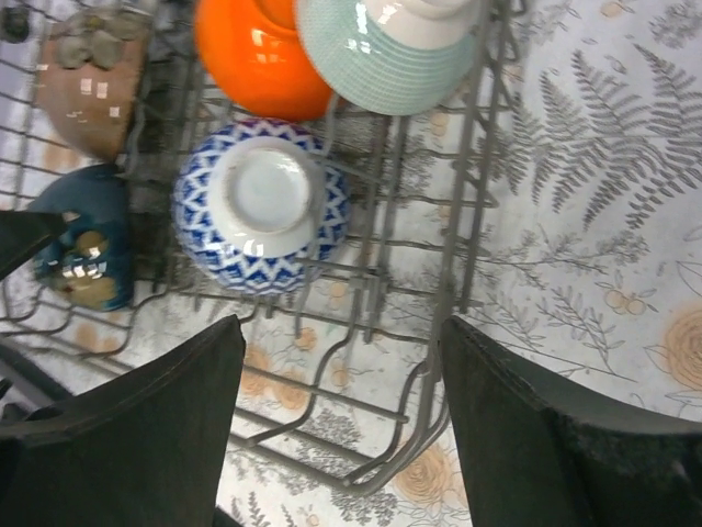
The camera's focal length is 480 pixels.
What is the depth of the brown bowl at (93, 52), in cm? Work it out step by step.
True size ~ 7.4 cm
Opposite edges: (38, 66), (136, 90)
Size in the image = sqrt((136 - 38)**2 + (90 - 66)**2) = 101 px
Depth = focal length * true size / size in the image = 480 * 7.4 / 101 = 35.2 cm
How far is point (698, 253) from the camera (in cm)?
23.4
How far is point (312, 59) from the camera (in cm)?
26.1
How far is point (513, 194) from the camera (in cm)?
28.0
